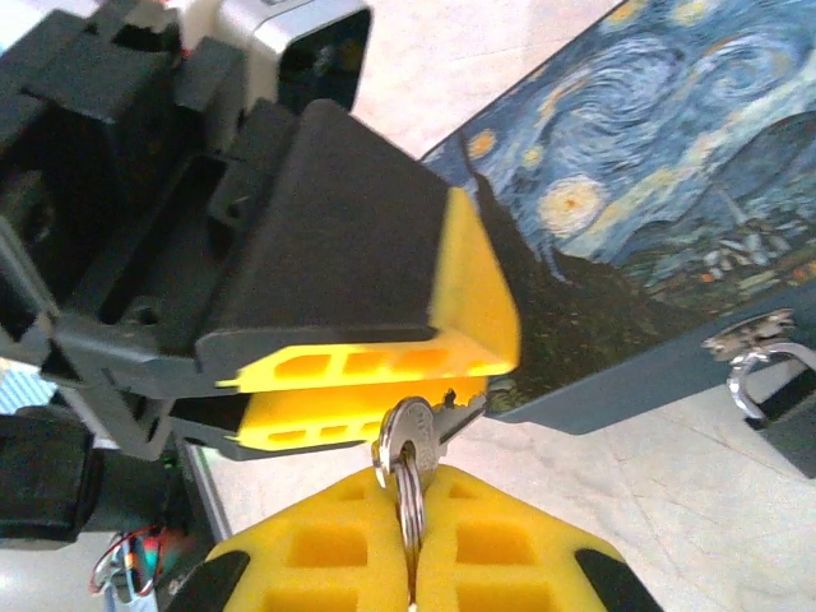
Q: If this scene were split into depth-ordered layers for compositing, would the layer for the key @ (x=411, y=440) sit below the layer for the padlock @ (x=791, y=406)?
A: no
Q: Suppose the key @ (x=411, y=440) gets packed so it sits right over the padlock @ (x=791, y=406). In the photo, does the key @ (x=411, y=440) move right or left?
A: right
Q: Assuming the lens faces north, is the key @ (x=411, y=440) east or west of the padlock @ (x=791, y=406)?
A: west
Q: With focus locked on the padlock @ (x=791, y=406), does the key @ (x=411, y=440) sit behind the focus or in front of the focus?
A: in front of the focus
